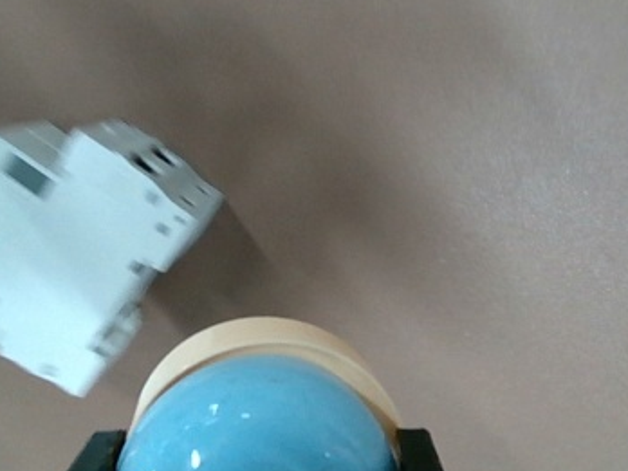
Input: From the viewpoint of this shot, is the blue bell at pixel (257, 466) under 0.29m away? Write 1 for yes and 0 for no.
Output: 1
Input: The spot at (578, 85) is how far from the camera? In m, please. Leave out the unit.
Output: 0.213
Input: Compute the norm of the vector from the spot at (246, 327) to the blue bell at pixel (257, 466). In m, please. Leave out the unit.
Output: 0.038
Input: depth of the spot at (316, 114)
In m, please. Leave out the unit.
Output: 0.224
